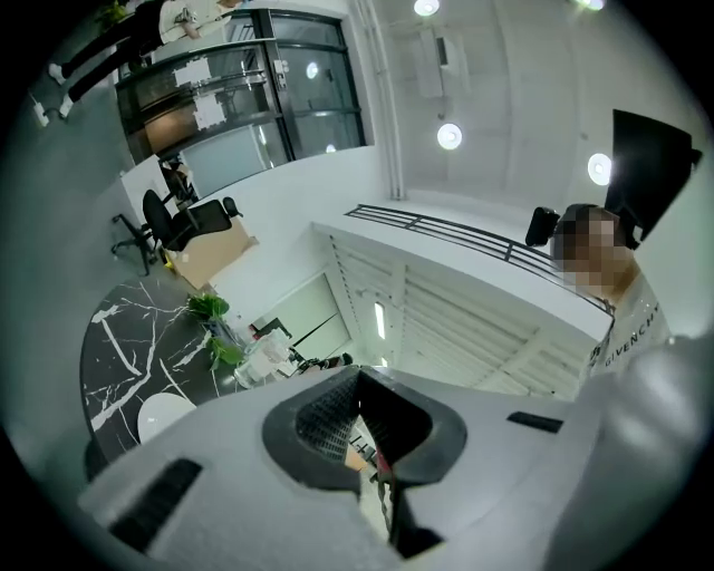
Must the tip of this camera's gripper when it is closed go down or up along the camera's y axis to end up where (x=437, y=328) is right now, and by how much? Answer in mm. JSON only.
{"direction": "down", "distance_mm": 661}

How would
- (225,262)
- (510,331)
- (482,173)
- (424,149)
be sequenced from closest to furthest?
(510,331)
(225,262)
(482,173)
(424,149)

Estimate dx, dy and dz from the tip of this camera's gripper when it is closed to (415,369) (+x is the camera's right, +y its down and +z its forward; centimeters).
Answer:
(151.3, 218.7, 395.5)

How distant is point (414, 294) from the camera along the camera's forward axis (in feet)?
8.521

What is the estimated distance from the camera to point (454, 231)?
2306 millimetres

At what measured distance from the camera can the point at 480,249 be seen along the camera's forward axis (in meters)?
1.907

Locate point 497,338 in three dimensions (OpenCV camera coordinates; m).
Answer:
(1.803, 0.693, 1.775)

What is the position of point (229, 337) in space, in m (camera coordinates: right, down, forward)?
(-0.479, 0.195, 0.525)

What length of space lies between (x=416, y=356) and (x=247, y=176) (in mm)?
4964

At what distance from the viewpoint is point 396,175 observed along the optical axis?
12.123 ft

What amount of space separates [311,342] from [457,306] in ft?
13.501

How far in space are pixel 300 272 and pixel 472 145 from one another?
4599mm

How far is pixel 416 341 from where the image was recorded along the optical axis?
329.2 centimetres

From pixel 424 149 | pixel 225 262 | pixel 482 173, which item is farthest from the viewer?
pixel 424 149

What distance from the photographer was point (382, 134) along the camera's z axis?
10.386 feet

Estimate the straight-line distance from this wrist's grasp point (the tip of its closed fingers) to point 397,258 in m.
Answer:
2.036

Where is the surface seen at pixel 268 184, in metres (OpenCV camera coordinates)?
(-1.513, -1.703, 2.405)

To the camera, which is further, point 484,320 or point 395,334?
point 395,334

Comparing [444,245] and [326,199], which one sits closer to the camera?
[444,245]

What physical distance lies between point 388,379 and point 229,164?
138.08 inches

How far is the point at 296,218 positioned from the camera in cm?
297.2

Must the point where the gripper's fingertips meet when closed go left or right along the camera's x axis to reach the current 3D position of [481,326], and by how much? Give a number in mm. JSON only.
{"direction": "right", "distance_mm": 1607}

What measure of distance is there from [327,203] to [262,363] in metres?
3.418

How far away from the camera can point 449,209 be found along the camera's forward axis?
3.163 meters

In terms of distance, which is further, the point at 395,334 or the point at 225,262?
the point at 395,334

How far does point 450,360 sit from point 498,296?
2.037 m

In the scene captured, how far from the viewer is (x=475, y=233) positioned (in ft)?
7.132
